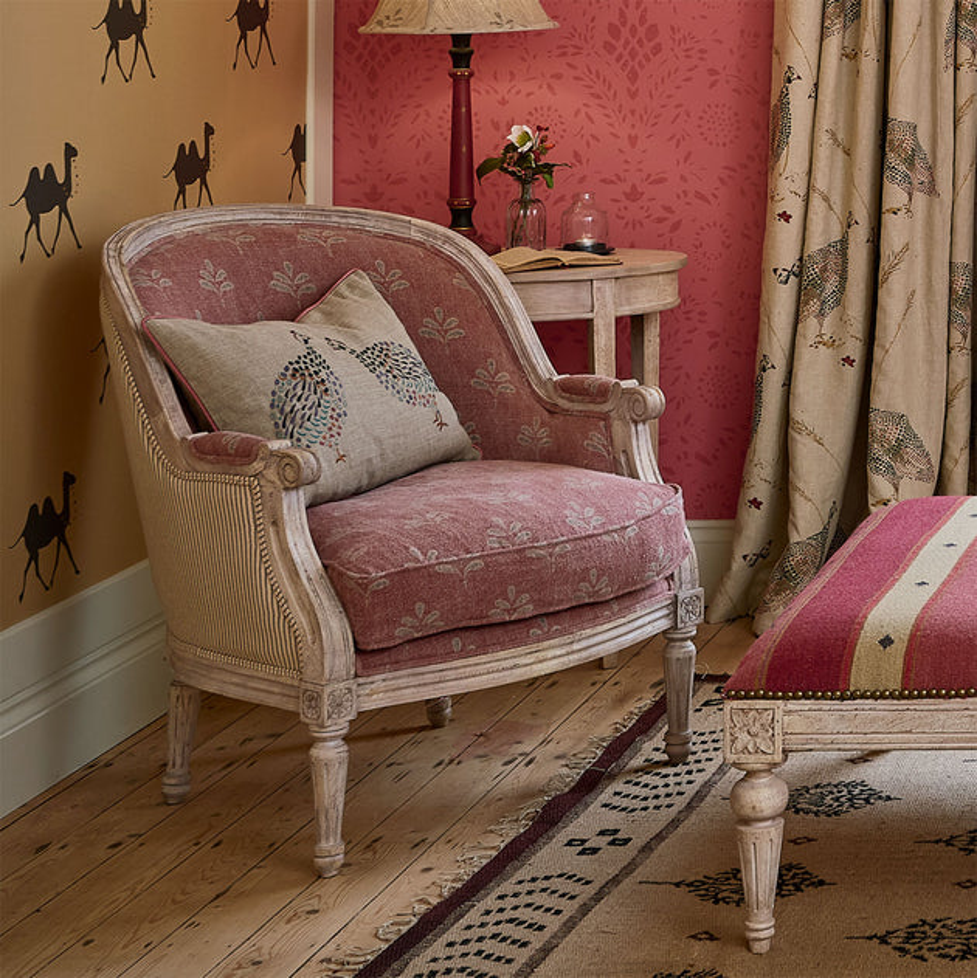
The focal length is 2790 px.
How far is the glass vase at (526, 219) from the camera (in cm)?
602.9
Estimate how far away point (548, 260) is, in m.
5.680
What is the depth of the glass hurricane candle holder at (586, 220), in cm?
612.2
